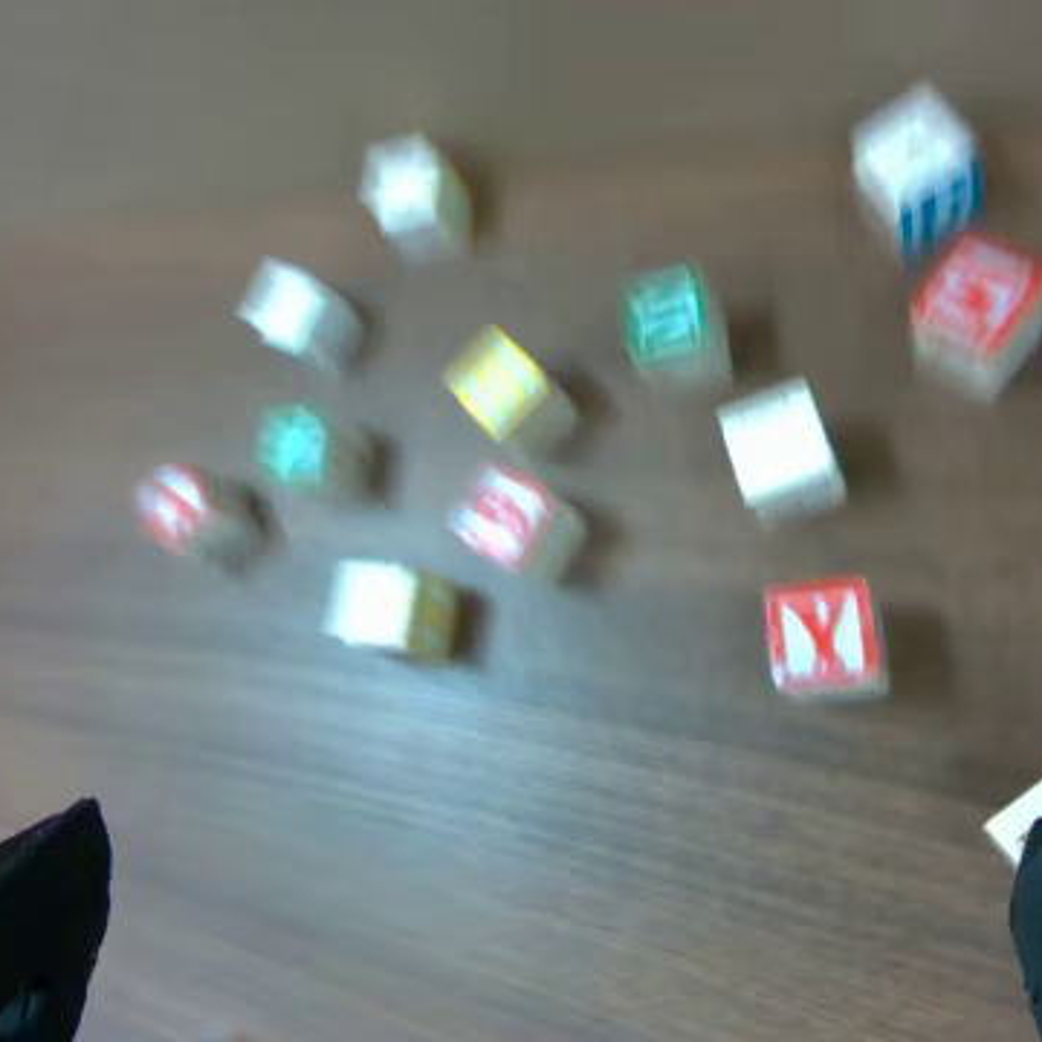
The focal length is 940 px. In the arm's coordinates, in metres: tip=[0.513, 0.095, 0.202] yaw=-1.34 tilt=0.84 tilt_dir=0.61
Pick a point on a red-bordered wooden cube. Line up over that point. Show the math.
Red-bordered wooden cube: at (817, 612)
Where the gripper would land: (836, 853)
Error right in the picture ≈ 0.004 m
Error up in the picture ≈ 0.068 m
Picture right, in the arm's axes = (cos(yaw), sin(yaw)) = (cos(-1.34), sin(-1.34)) = (0.229, -0.973)
Picture up, in the arm's axes = (-sin(yaw), cos(yaw)) = (0.973, 0.229)
Move = error right × picture right + error up × picture up = 0.004 × (0.229, -0.973) + 0.068 × (0.973, 0.229) = (0.067, 0.012) m
New position = tip + move = (0.513, 0.095) + (0.067, 0.012) = (0.580, 0.107) m
Length of the move = √(0.067² + 0.012²) = 0.068 m
Lined up before moving (within 0.02 m)? 0.068 ≥ 0.02, so no
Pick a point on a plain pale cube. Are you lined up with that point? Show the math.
Plain pale cube: at (780, 450)
Where the gripper would land: (836, 853)
Error right in the picture ≈ -0.003 m
Error up in the picture ≈ 0.122 m
Picture right, in the arm's axes = (cos(yaw), sin(yaw)) = (cos(-1.34), sin(-1.34)) = (0.229, -0.973)
Picture up, in the arm's axes = (-sin(yaw), cos(yaw)) = (0.973, 0.229)
Move = error right × picture right + error up × picture up = -0.003 × (0.229, -0.973) + 0.122 × (0.973, 0.229) = (0.118, 0.031) m
New position = tip + move = (0.513, 0.095) + (0.118, 0.031) = (0.631, 0.126) m
Length of the move = √(0.118² + 0.031²) = 0.122 m
Lined up (within 0.02 m)? 0.122 ≥ 0.02, so no
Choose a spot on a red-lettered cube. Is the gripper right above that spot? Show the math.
Red-lettered cube: at (516, 522)
Where the gripper would land: (836, 853)
Error right in the picture ≈ -0.097 m
Error up in the picture ≈ 0.110 m
Picture right, in the arm's axes = (cos(yaw), sin(yaw)) = (cos(-1.34), sin(-1.34)) = (0.229, -0.973)
Picture up, in the arm's axes = (-sin(yaw), cos(yaw)) = (0.973, 0.229)
Move = error right × picture right + error up × picture up = -0.097 × (0.229, -0.973) + 0.110 × (0.973, 0.229) = (0.085, 0.120) m
New position = tip + move = (0.513, 0.095) + (0.085, 0.120) = (0.598, 0.215) m
Length of the move = √(0.085² + 0.120²) = 0.147 m
Lined up (within 0.02 m)? 0.147 ≥ 0.02, so no
